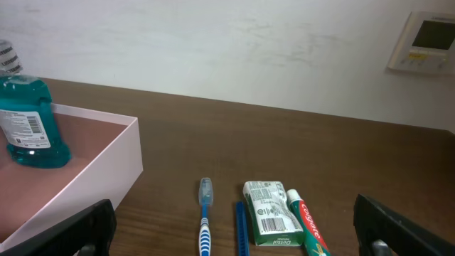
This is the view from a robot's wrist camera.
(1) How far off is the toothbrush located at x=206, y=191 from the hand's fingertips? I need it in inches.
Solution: 8.5
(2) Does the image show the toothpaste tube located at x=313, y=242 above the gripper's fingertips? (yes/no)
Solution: no
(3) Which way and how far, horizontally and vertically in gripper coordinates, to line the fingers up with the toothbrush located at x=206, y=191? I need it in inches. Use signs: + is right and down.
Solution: (-1.0, 5.2)
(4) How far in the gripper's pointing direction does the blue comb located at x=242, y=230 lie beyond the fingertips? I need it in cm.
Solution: 12.4
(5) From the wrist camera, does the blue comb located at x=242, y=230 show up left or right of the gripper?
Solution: right
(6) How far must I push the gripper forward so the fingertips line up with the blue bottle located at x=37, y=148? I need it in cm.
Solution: 20.0
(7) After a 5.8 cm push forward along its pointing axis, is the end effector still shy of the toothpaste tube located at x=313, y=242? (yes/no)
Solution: yes
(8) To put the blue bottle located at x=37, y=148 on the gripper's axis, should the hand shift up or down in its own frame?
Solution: down
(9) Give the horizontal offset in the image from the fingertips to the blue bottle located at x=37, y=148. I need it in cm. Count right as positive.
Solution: -26.0
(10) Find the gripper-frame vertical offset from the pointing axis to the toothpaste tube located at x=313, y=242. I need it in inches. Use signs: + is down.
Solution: 5.9
